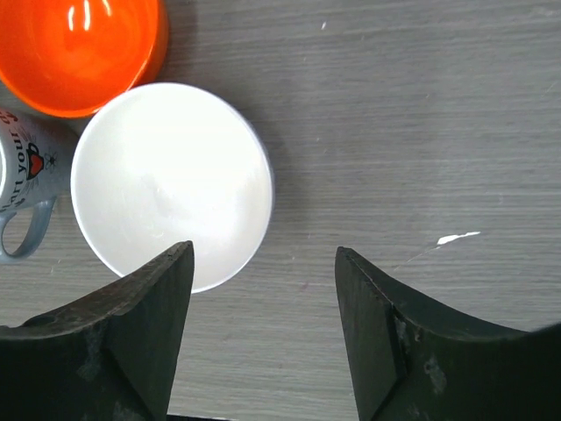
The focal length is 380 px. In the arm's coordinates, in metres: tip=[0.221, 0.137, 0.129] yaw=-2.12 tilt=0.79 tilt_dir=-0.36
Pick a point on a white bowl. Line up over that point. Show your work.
White bowl: pixel (173, 174)
Where the gripper would land: (296, 217)
Offset right in the image ≈ -0.072 m
Offset up in the image ≈ 0.030 m
Image right, in the arm's axes = (cos(yaw), sin(yaw)) = (cos(-2.12), sin(-2.12)) = (-0.522, -0.853)
Image up, in the arm's axes = (-sin(yaw), cos(yaw)) = (0.853, -0.522)
Move = offset right × image right + offset up × image up = -0.072 × (-0.522, -0.853) + 0.030 × (0.853, -0.522) = (0.063, 0.046) m
Target = tip + move = (0.221, 0.137) + (0.063, 0.046) = (0.284, 0.183) m
Distance to move = √(0.063² + 0.046²) = 0.078 m
Lined up before the move (within 0.02 m)? 0.078 ≥ 0.02, so no
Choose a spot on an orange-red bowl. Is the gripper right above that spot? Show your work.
Orange-red bowl: pixel (74, 50)
Where the gripper would land: (296, 217)
Offset right in the image ≈ -0.143 m
Offset up in the image ≈ 0.111 m
Image right, in the arm's axes = (cos(yaw), sin(yaw)) = (cos(-2.12), sin(-2.12)) = (-0.522, -0.853)
Image up, in the arm's axes = (-sin(yaw), cos(yaw)) = (0.853, -0.522)
Move = offset right × image right + offset up × image up = -0.143 × (-0.522, -0.853) + 0.111 × (0.853, -0.522) = (0.169, 0.064) m
Target = tip + move = (0.221, 0.137) + (0.169, 0.064) = (0.390, 0.201) m
Distance to move = √(0.169² + 0.064²) = 0.181 m
Lined up (within 0.02 m)? 0.181 ≥ 0.02, so no
